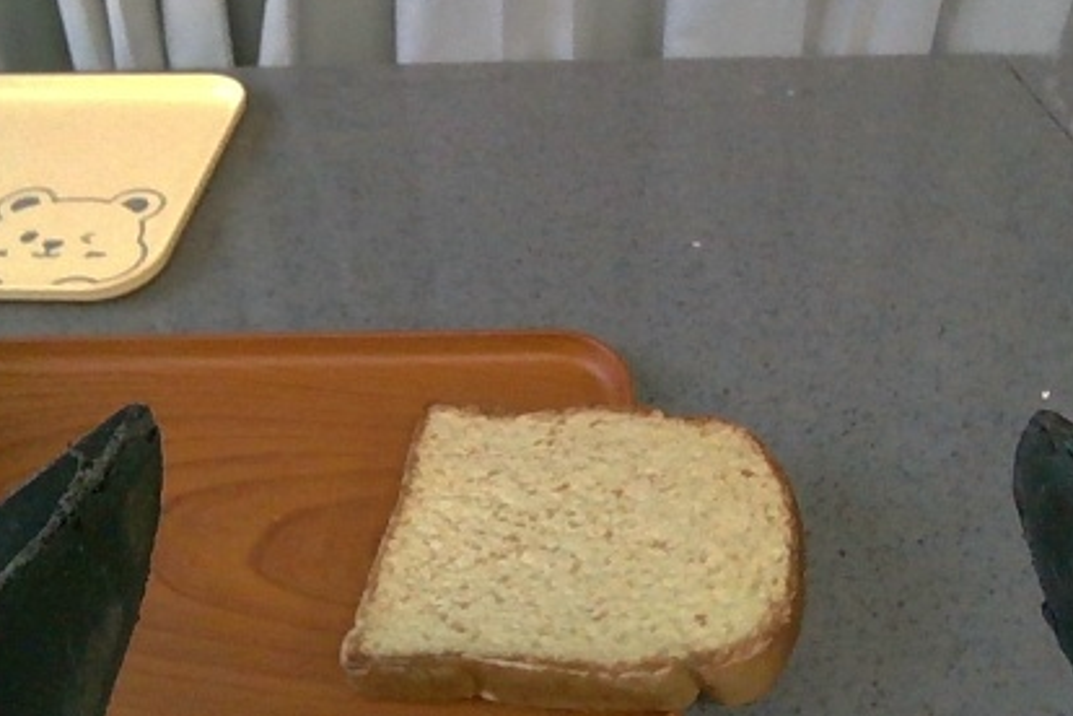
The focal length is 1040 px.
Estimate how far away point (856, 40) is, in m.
0.696
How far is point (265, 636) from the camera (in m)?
0.351
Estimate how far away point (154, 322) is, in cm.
49.2
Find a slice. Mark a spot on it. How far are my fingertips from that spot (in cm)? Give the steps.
Where the fingertips would meet: at (585, 438), depth ≈ 10.0 cm
Slice: at (581, 553), depth ≈ 35.0 cm
Forward = object depth − fingertip depth = 35.0 − 10.0 = 25.0 cm
Right of the fingertips ≈ 1.8 cm
Down from the fingertips ≈ 9.5 cm
Distance = √(forward² + right² + down²) = √(25.0² + 1.8² + 9.5²) = 26.8 cm
